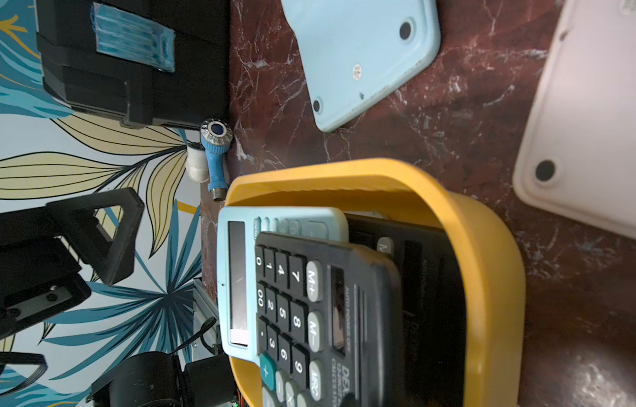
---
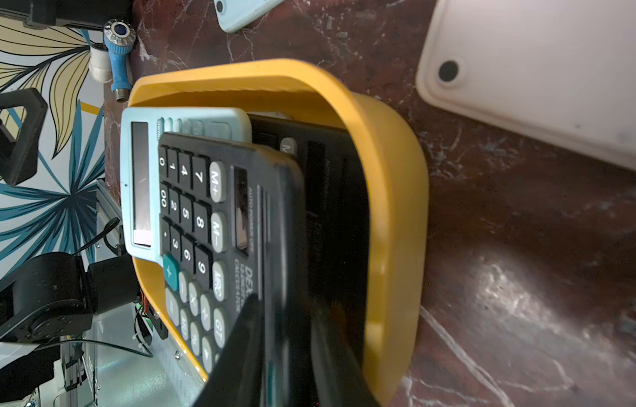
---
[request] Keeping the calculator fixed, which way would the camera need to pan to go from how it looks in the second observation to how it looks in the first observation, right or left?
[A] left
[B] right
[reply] A
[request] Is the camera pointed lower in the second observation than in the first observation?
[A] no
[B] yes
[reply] B
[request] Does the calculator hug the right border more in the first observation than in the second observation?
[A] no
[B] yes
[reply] B
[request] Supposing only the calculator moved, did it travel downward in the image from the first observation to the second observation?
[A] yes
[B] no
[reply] B
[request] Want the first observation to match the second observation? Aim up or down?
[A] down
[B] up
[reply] A
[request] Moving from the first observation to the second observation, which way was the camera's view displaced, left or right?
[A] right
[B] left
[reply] A
